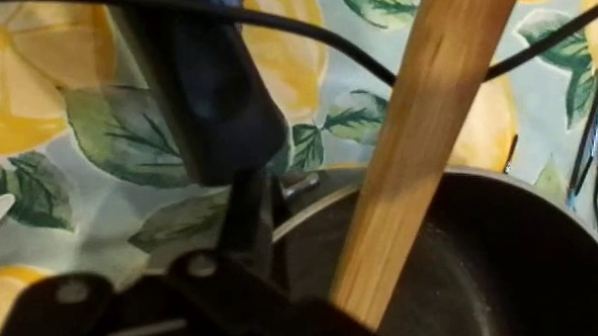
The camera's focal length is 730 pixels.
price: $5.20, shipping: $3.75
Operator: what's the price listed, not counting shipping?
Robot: $5.20
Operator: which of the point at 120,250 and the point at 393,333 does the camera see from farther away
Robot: Of the point at 120,250 and the point at 393,333, the more remote from the camera is the point at 393,333.
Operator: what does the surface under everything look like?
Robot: it's a pale blue cloth or covering printed with yellow fruit and green leaves.
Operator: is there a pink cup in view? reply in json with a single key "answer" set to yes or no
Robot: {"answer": "no"}
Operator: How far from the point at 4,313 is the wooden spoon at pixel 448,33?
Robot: The direct distance between the wooden spoon at pixel 448,33 and the point at 4,313 works out to 173 millimeters.
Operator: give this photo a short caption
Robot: wooden handle resting in a dark pan
